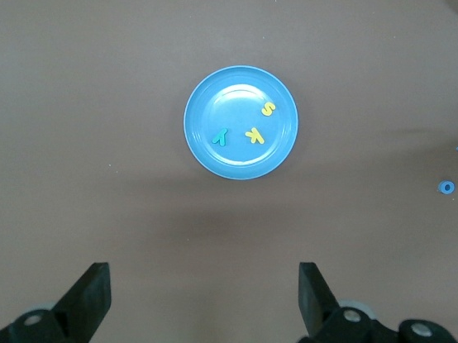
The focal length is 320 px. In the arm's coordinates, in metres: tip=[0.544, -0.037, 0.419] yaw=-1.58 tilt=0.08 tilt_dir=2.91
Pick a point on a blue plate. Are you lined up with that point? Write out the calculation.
Blue plate: pixel (240, 111)
Spot straight below the gripper: (224, 144)
Error right in the picture ≈ 0.031 m
Error up in the picture ≈ 0.056 m
Picture right, in the arm's axes = (cos(yaw), sin(yaw)) = (cos(-1.58), sin(-1.58)) = (-0.009, -1.000)
Picture up, in the arm's axes = (-sin(yaw), cos(yaw)) = (1.000, -0.009)
Move = error right × picture right + error up × picture up = 0.031 × (-0.009, -1.000) + 0.056 × (1.000, -0.009) = (0.056, -0.032) m
New position = tip + move = (0.544, -0.037) + (0.056, -0.032) = (0.600, -0.069) m
Length of the move = √(0.056² + (-0.032)²) = 0.064 m
Lined up (within 0.02 m)? 0.064 ≥ 0.02, so no
